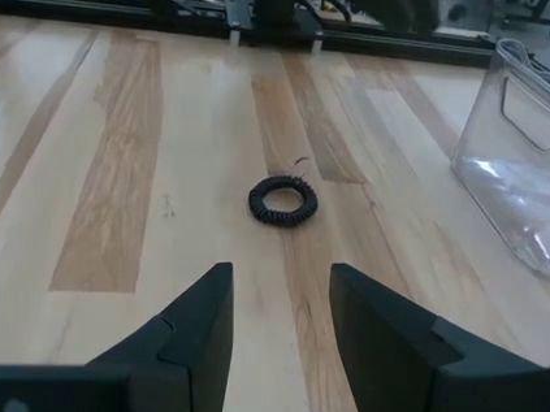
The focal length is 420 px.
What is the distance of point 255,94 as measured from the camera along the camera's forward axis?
43.3cm

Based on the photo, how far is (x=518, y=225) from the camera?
1.080 feet

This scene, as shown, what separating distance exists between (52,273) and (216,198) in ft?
0.385

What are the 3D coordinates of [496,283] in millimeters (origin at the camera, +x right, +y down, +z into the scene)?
(142, 51, 284)

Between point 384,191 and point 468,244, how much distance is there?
0.236ft

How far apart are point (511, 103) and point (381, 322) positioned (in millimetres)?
289

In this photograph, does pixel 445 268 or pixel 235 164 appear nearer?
pixel 445 268

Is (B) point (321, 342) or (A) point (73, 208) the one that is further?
(A) point (73, 208)

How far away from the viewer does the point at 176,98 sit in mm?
399

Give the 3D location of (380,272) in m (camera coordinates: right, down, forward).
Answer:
(0.066, 0.042, 0.273)

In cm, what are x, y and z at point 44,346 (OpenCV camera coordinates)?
(-10.9, 6.7, 19.3)

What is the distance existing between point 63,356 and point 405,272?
7.99 inches

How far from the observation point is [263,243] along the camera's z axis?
27.2 cm

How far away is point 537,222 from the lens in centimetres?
32.7

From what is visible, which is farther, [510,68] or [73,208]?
[510,68]

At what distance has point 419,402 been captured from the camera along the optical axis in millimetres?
65

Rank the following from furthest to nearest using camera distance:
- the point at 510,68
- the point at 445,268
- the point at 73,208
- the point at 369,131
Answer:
1. the point at 369,131
2. the point at 510,68
3. the point at 445,268
4. the point at 73,208

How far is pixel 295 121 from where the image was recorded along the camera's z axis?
403 millimetres

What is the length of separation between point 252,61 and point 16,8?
0.291 m

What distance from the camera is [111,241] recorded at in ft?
0.819

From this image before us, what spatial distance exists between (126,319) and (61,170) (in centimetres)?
13.6

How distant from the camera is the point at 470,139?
36.1 centimetres

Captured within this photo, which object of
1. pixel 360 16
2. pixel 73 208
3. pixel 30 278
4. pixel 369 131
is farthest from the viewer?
pixel 360 16
